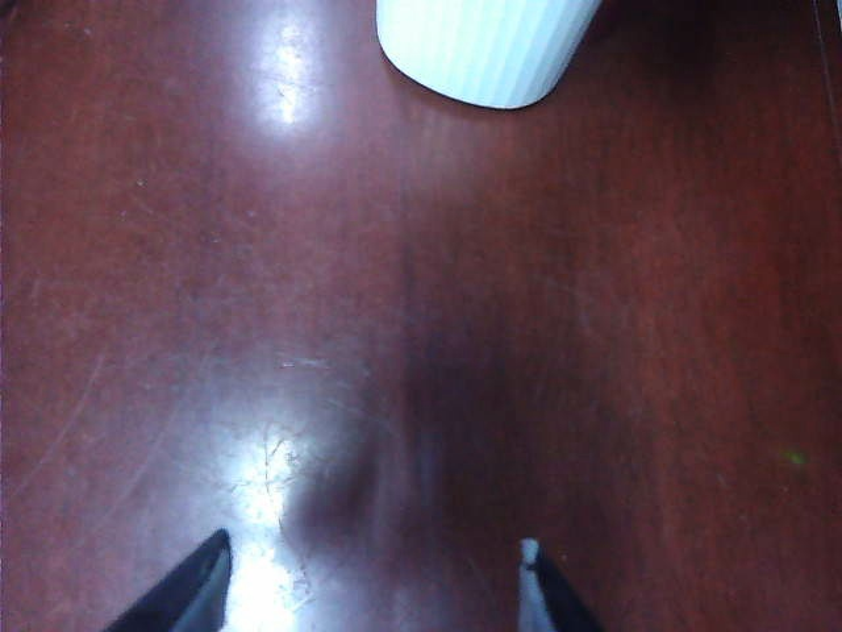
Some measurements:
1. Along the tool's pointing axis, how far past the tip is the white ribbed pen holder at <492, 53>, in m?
0.177
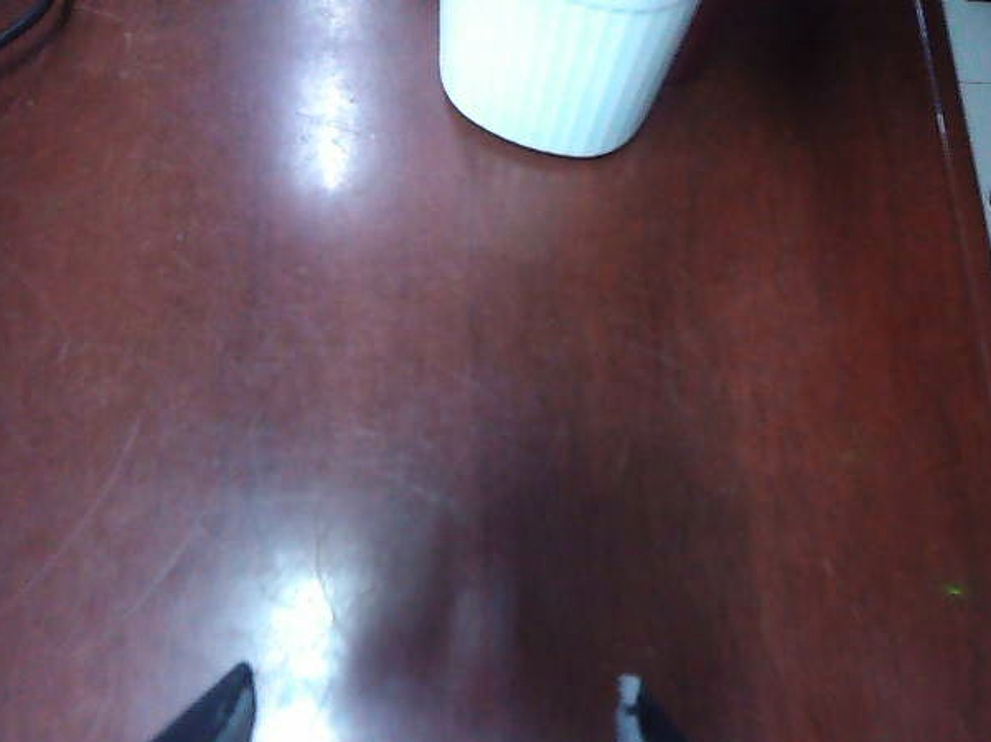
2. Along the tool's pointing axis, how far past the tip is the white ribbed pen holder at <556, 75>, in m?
0.204
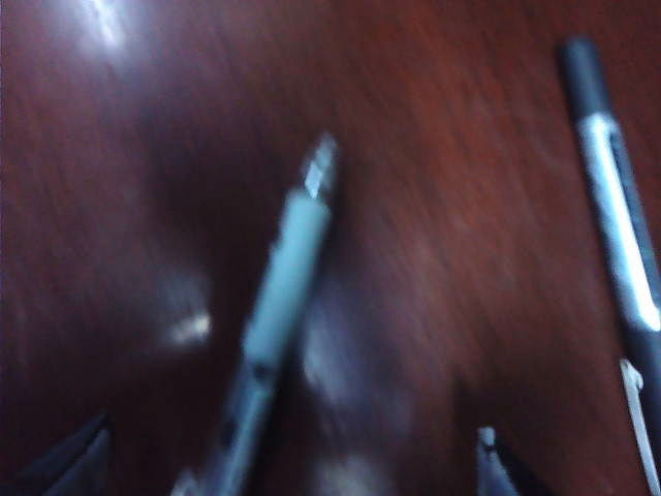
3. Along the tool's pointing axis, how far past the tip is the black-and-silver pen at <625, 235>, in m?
0.048
